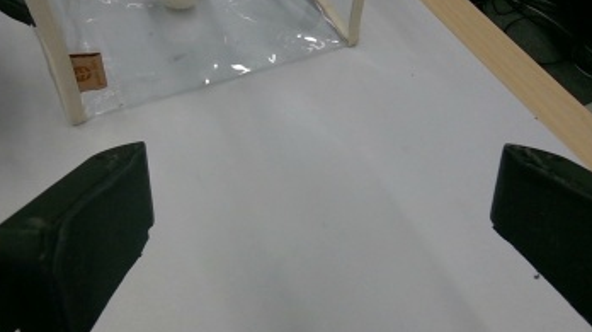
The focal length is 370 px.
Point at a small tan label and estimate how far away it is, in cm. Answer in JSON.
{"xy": [87, 62], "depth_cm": 22.7}
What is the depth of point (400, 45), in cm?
36.3
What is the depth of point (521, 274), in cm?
24.9
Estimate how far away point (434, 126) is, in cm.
31.0
